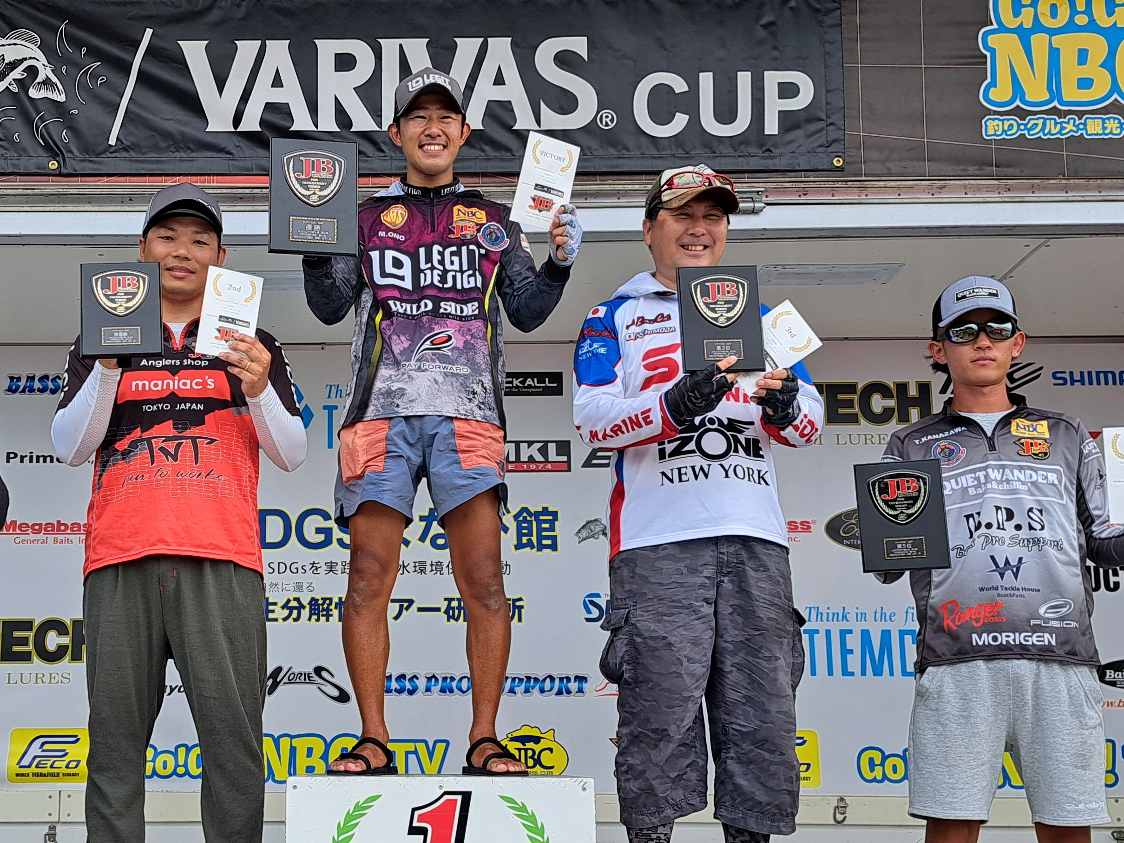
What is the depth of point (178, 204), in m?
3.417
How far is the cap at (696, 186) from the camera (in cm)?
346.1
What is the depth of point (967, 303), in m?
3.355
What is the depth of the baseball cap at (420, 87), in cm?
359.4
